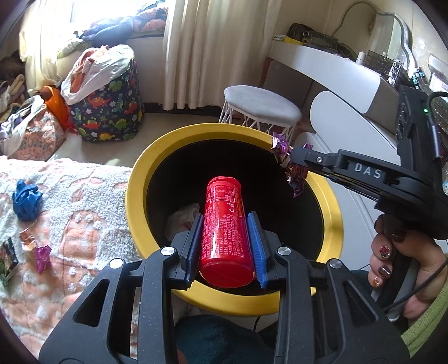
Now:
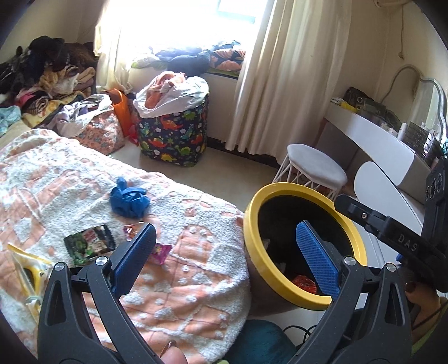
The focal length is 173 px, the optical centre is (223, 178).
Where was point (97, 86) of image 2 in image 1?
[29, 90]
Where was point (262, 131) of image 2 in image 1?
[199, 82]
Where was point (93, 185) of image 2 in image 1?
[5, 198]
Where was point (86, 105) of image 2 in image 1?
[19, 115]
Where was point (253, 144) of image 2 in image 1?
[193, 98]
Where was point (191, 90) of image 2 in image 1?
[112, 60]
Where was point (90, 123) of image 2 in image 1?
[26, 130]
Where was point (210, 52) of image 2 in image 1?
[133, 17]
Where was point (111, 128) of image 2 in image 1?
[48, 126]
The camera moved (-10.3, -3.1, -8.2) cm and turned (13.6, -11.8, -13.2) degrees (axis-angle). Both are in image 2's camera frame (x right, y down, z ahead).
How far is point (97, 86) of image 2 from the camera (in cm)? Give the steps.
In image 1: (29, 90)
Lens distortion: too large to triangulate
Estimated depth ≈ 112.2 cm
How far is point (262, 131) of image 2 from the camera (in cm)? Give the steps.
In image 1: (199, 82)
Lens distortion: too large to triangulate
Estimated depth ≈ 121.5 cm
